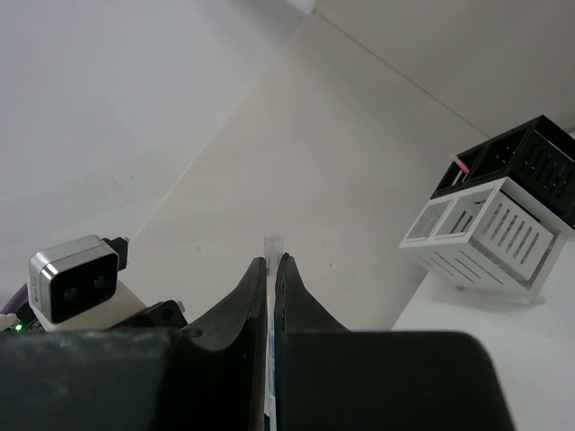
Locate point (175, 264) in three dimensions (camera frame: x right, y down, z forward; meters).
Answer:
(-0.240, 0.098, 0.748)

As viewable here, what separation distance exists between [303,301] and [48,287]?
0.17 meters

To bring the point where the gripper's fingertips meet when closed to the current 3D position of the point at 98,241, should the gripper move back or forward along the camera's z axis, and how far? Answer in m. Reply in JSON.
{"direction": "forward", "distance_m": 0.070}

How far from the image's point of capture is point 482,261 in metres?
0.45

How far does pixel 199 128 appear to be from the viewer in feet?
2.56

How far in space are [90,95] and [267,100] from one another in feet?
1.25

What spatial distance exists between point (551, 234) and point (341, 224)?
1.297 feet

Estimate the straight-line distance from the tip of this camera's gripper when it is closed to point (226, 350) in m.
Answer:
0.11

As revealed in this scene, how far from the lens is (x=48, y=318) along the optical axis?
204 millimetres

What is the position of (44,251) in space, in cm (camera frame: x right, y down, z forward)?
(-14.0, 1.9, 20.0)

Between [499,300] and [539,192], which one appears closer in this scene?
[539,192]

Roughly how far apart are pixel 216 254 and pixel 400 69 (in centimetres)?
59.2

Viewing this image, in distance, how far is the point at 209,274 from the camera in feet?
2.46

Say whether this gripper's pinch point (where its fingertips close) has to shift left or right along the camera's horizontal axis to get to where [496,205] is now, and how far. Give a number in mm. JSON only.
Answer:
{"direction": "right", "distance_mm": 271}

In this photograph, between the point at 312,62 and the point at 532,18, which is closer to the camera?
the point at 532,18

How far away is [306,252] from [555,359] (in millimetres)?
472

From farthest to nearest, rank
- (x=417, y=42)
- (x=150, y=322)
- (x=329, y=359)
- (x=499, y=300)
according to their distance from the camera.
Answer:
(x=417, y=42), (x=499, y=300), (x=150, y=322), (x=329, y=359)

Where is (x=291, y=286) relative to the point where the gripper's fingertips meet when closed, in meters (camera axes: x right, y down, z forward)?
(0.006, 0.001, -0.045)

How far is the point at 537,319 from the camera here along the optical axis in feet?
1.42

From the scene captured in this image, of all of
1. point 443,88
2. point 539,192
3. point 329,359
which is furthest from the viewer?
point 443,88

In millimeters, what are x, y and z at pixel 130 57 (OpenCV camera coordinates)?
(-350, -353, 775)

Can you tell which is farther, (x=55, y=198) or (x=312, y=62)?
(x=312, y=62)

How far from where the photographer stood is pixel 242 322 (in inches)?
3.10

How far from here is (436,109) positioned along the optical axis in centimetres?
83.1

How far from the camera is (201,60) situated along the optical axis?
795 millimetres

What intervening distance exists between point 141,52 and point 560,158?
812 millimetres

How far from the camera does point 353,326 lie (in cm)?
76.4
